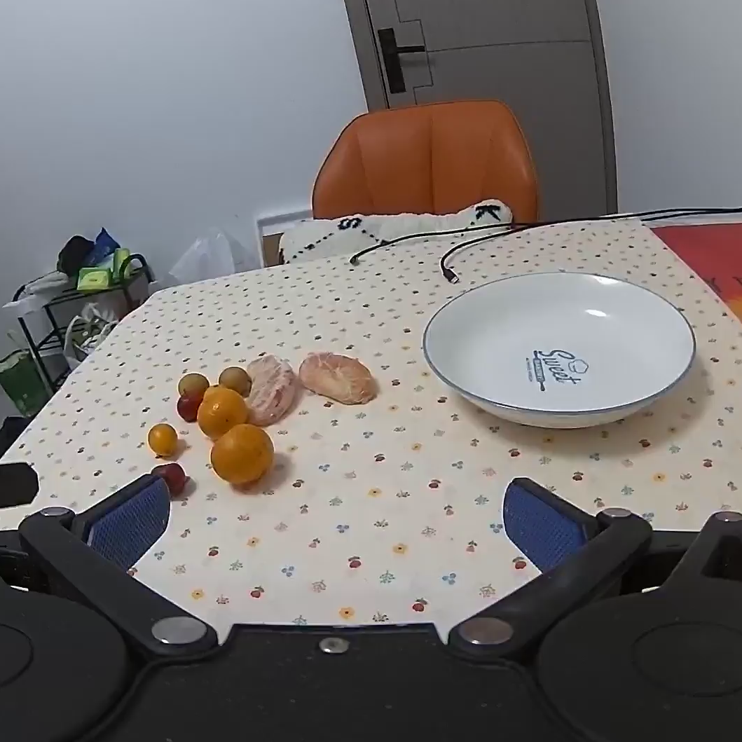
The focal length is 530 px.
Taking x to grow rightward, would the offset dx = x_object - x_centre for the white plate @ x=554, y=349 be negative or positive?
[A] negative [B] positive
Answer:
B
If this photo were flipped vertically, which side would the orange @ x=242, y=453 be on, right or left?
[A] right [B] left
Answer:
B
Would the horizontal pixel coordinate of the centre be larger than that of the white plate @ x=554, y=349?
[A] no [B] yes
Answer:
A
